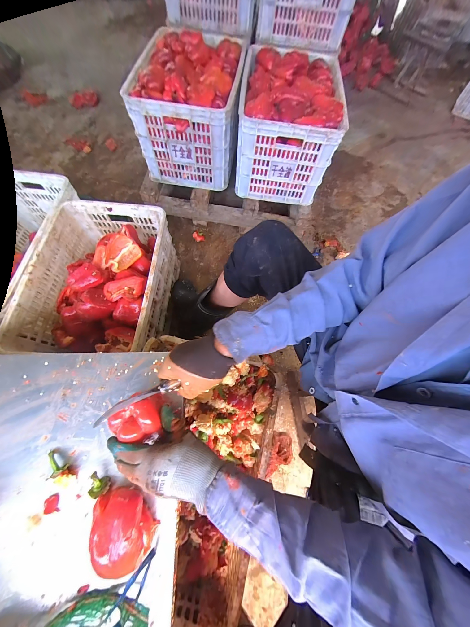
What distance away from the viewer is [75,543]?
33.7cm

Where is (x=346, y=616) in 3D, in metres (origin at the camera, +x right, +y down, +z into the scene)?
(0.109, 0.296, 0.210)

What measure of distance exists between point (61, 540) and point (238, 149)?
1.134m

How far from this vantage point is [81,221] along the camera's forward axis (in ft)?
2.522

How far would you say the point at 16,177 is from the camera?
0.752m

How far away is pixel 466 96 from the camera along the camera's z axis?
1.493 m

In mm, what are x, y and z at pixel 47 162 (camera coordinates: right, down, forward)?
(-1000, -805, 1144)

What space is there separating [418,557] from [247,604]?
0.675m

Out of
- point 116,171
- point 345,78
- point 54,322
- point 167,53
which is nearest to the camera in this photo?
point 54,322

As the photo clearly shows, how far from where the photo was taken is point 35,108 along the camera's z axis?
4.216ft

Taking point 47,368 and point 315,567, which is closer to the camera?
point 315,567

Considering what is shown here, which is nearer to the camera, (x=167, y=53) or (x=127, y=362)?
(x=127, y=362)

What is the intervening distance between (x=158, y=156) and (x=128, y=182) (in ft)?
1.434

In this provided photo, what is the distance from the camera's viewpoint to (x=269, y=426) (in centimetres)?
49.9

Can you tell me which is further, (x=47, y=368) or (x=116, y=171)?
(x=116, y=171)

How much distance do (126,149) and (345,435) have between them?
1739 millimetres

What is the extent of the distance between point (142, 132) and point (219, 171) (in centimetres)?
29.7

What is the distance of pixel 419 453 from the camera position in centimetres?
22.4

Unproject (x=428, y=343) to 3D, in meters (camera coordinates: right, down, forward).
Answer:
(0.187, 0.029, 0.207)

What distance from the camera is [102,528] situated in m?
0.309

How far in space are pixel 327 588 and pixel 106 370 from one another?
0.445 meters

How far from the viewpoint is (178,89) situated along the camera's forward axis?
2.297ft

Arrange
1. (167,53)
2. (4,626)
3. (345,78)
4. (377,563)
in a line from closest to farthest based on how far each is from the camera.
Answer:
1. (377,563)
2. (4,626)
3. (167,53)
4. (345,78)
